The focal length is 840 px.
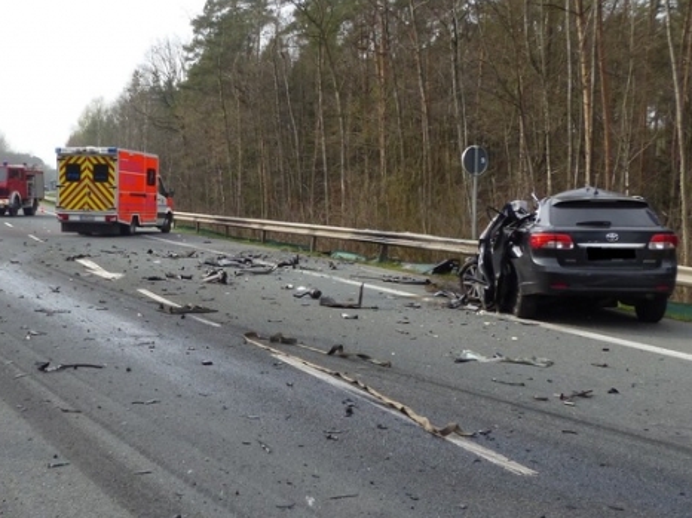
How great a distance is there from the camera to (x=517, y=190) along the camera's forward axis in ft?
95.8

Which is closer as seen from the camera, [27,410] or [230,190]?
[27,410]

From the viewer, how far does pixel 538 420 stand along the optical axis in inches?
240

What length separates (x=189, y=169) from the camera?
5896 cm

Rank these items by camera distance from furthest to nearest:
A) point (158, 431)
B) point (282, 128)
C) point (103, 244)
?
point (282, 128)
point (103, 244)
point (158, 431)

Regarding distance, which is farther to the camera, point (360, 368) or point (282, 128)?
point (282, 128)

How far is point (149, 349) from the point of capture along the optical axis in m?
8.83

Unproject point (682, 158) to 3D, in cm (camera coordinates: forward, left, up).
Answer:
(2536, -1025, 308)

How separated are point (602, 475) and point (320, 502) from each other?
1.71 m

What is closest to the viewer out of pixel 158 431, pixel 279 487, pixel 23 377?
pixel 279 487

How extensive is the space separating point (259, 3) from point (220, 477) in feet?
146

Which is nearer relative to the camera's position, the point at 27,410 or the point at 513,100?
the point at 27,410

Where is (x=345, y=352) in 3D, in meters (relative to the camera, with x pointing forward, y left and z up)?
(8.75, 0.01, -0.98)

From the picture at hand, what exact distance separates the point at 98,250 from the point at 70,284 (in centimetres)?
780

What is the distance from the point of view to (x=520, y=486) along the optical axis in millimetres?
4695

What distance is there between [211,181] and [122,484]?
54.7 meters

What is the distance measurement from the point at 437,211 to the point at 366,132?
13403 mm

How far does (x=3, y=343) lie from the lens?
9.01 meters

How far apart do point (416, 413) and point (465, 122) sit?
26.1m

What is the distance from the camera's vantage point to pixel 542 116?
31.0 metres

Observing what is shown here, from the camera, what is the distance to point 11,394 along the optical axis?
6802 mm

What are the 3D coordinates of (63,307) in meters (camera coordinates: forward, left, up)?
(11.85, 3.97, -0.69)

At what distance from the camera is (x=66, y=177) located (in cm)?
2810
